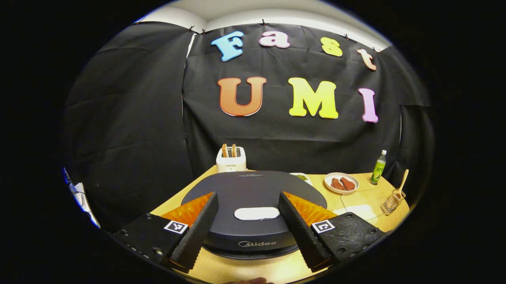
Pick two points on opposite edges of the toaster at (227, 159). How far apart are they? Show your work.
Real span ≈ 11.2 cm
Edges: (216, 160), (245, 158)
Span in pixels = √((245 - 216)² + (160 - 158)²) = 29 px
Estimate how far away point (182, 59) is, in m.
0.616
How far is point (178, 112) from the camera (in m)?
0.713
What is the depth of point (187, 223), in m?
0.075
